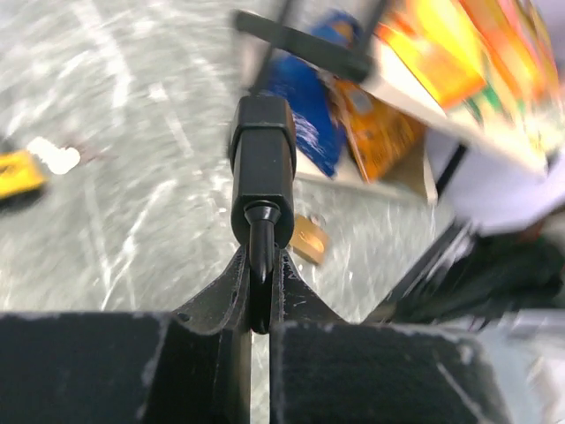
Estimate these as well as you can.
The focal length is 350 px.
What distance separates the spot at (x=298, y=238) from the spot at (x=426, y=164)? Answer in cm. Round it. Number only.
37

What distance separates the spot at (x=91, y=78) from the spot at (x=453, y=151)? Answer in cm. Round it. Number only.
68

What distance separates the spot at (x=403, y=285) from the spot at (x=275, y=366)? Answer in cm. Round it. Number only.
66

